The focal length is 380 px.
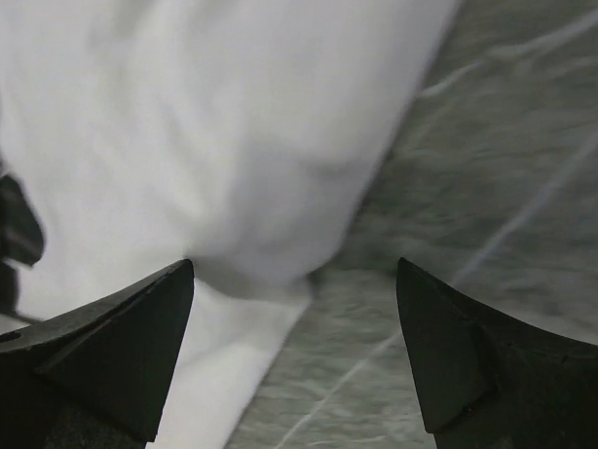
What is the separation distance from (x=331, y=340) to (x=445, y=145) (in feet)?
0.330

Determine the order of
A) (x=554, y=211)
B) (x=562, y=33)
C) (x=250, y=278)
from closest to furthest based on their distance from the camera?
(x=562, y=33), (x=554, y=211), (x=250, y=278)

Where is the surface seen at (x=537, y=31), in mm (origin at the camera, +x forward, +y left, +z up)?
(104, -67, 54)

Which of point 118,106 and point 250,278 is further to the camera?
point 250,278

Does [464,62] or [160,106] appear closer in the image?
[464,62]

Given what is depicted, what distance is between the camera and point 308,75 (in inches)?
4.83

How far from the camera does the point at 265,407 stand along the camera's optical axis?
212 millimetres

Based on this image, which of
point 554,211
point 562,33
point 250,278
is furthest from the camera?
point 250,278

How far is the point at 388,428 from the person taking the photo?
7.81 inches

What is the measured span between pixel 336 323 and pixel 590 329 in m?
0.100

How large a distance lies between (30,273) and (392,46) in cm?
20.3

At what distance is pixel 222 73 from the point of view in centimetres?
12.8

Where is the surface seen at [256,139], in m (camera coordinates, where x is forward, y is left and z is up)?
(0.137, 0.015, 0.030)

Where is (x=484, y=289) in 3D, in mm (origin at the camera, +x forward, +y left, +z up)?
(147, -72, -25)

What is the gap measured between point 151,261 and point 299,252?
71 millimetres

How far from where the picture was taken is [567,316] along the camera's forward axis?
0.475 ft

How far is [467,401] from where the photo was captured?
8.1 centimetres

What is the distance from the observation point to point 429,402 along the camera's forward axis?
0.107 m

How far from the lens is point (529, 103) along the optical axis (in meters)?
0.113

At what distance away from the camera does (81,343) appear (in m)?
0.077

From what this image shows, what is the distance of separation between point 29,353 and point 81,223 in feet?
0.408

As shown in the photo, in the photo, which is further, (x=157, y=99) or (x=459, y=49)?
(x=157, y=99)

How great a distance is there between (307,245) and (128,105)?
0.281 ft
